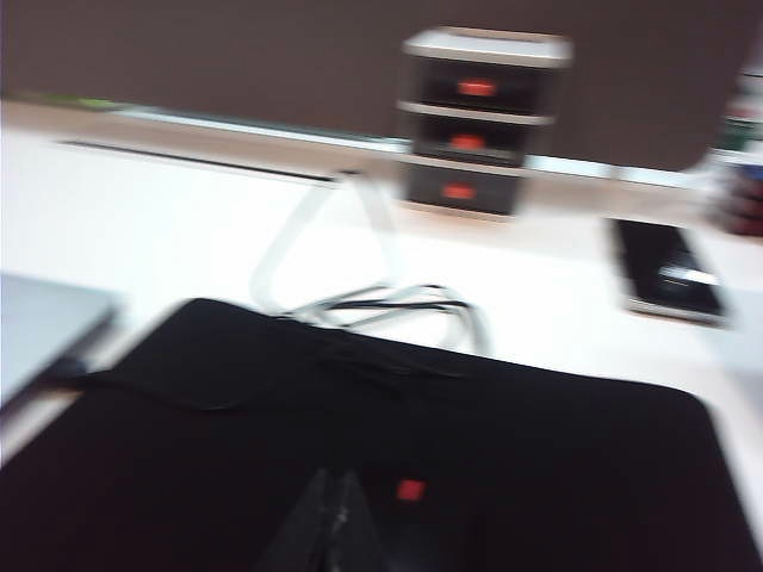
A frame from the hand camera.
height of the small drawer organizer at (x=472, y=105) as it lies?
15.3 cm.

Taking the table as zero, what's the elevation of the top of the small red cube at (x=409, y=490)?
2.3 cm.

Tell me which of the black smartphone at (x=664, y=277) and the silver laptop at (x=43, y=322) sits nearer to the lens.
The silver laptop.

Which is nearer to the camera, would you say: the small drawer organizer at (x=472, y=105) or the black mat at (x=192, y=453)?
The black mat.

